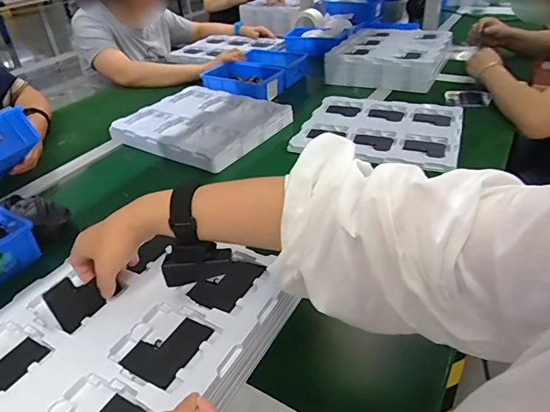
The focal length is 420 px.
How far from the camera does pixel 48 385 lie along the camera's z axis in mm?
397

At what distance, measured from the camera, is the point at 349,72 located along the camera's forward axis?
1.110m

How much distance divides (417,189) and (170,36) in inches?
57.93

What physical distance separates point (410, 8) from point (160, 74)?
0.901m

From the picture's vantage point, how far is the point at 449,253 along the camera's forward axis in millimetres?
292

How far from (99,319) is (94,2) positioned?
47.37 inches

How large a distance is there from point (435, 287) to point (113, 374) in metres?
0.305

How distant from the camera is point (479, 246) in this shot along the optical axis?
0.279 meters

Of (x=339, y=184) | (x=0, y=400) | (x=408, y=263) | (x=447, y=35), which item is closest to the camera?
(x=408, y=263)

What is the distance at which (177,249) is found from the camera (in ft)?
1.356

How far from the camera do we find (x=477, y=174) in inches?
12.52

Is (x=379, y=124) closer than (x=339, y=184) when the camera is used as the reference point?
No

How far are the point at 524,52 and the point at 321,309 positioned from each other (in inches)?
44.23

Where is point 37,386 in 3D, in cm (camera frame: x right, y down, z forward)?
(-22.7, 17.3, 39.7)

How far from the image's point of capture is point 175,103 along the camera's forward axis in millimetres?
1033

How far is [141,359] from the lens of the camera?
1.364 ft

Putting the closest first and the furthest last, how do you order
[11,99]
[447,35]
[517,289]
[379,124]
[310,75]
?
[517,289] < [379,124] < [11,99] < [447,35] < [310,75]

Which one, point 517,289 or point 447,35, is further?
point 447,35

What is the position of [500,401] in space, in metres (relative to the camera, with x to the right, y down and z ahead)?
(0.152, 0.132, 0.280)

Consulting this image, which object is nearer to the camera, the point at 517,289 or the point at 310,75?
the point at 517,289

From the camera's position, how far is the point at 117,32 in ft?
4.414

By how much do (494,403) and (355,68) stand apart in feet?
3.124

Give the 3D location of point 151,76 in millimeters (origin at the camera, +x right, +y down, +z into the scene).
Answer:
(-350, -367, 1175)
